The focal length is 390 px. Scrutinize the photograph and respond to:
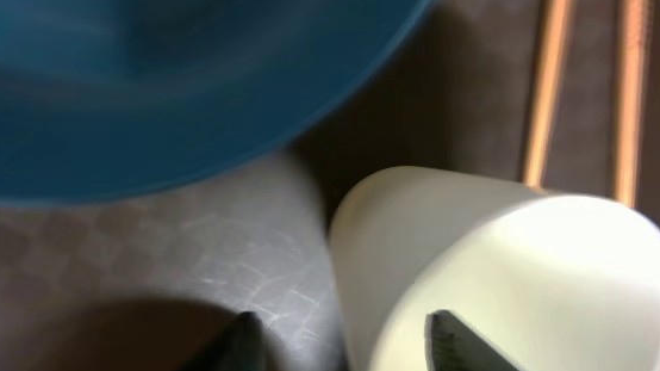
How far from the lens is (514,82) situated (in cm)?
15.8

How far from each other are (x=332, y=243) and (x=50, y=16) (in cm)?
11.9

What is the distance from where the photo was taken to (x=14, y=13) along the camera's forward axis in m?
0.120

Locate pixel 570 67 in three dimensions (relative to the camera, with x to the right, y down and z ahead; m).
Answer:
(0.102, -0.050, 0.162)

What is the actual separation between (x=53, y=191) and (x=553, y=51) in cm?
17.8

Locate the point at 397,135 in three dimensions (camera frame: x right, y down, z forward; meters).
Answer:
(0.027, -0.020, 0.153)

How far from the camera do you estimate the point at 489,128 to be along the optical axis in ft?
0.526

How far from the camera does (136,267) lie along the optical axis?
0.143 meters

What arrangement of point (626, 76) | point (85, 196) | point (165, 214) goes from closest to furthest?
1. point (85, 196)
2. point (165, 214)
3. point (626, 76)

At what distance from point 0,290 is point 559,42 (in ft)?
0.759

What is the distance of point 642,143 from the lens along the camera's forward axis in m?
0.174

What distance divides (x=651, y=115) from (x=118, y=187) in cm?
21.4

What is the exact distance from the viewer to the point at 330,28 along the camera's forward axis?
112mm

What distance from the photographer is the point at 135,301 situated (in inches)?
5.74

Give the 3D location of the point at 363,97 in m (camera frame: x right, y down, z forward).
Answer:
(0.013, -0.033, 0.147)

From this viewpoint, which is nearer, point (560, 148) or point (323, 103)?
point (323, 103)

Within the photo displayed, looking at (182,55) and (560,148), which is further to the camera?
(560,148)

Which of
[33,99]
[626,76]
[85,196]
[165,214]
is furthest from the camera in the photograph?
[626,76]

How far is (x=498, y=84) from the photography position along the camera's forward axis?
157 mm

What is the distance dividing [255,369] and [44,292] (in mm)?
95

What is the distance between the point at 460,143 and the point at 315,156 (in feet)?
0.200

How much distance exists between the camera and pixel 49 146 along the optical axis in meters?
0.099
